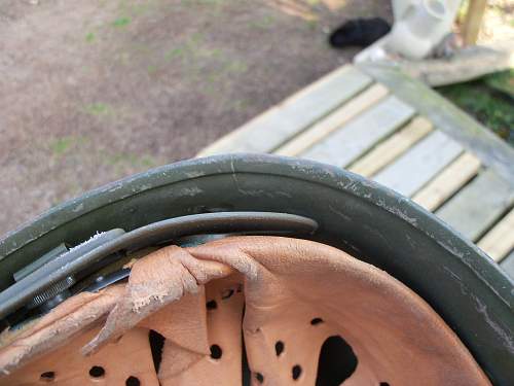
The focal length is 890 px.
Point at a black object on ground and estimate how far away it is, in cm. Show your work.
Pixel: (359, 33)
Endpoints: (329, 40), (389, 25)
Size in the image = √((389 − 329)² + (40 − 25)²) = 62 px
Physical size ≈ 20.0 cm
Distance from the camera = focal length × physical size ÷ size in the image = 890 × 20.0 ÷ 62 = 287.1 cm
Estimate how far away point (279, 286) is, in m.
1.469
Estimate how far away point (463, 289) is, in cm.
144.3
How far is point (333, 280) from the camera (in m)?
1.470
